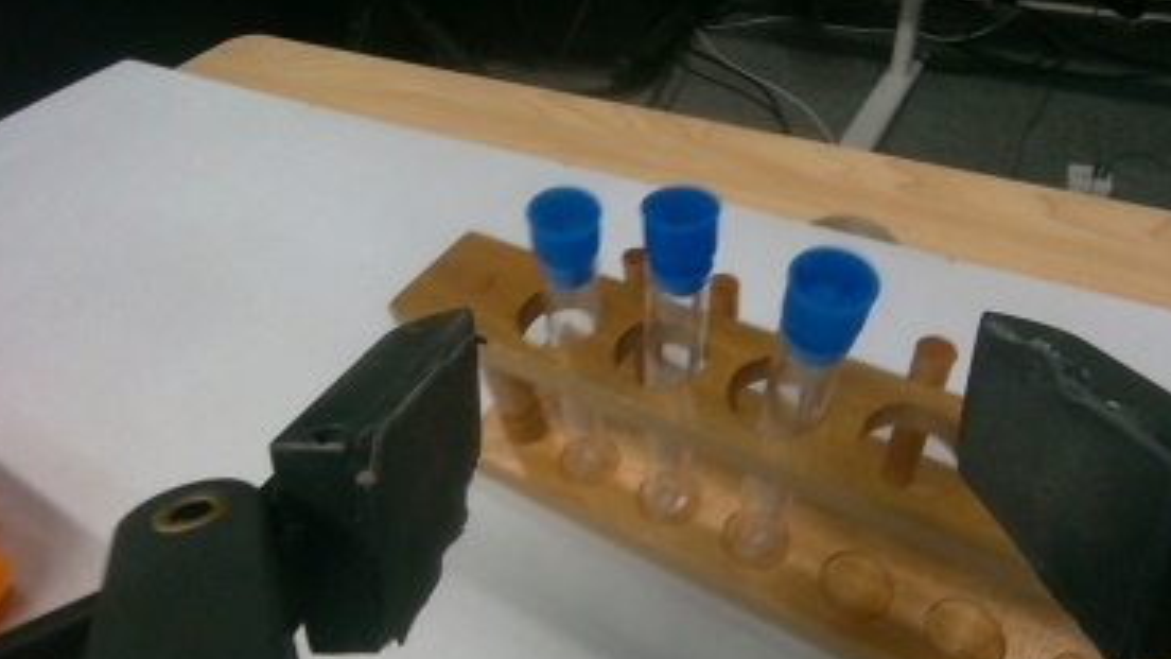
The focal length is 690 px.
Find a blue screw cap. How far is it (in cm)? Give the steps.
Position in the image: (832, 291)
Edges: (796, 356), (847, 253)
Size in pixels = sqrt((847 - 796)**2 + (356 - 253)**2) = 115 px
Physical size ~ 2.1 cm
Distance from the camera = focal length * physical size / size in pixels = 690 * 2.1 / 115 = 12.6 cm
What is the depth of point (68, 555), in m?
0.238
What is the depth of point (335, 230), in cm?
35.4
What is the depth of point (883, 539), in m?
0.204
